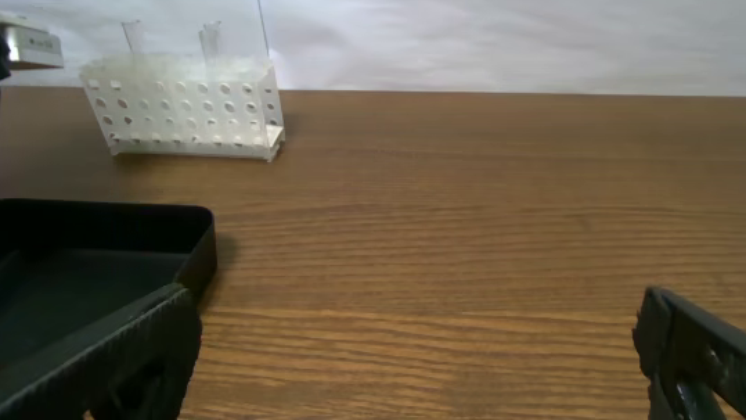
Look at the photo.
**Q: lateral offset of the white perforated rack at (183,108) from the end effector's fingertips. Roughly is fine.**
left 25 cm

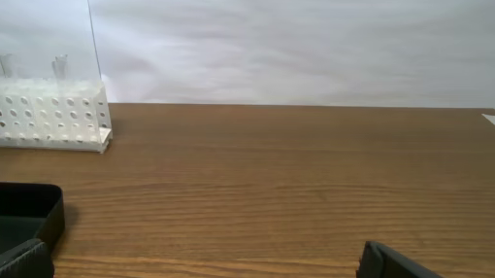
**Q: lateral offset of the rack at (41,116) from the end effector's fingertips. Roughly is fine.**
left 25 cm

